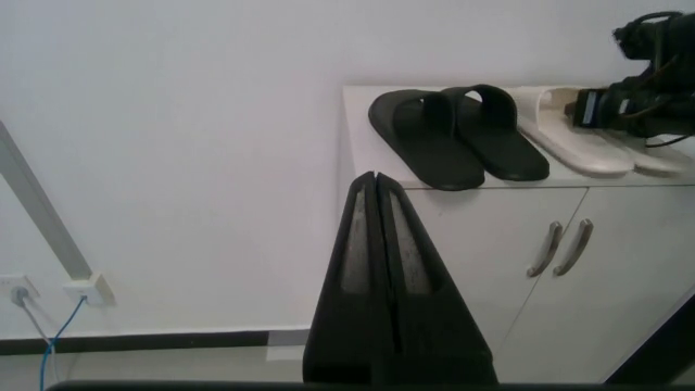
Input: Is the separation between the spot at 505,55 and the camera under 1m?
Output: Yes.
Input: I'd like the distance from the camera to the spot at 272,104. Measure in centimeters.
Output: 48.9cm.
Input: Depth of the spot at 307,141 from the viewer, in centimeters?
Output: 52.3cm.
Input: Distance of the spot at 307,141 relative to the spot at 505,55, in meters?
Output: 0.300m.
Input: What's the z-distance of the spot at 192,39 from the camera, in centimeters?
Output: 43.5cm.
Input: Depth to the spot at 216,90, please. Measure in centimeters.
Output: 47.1cm.
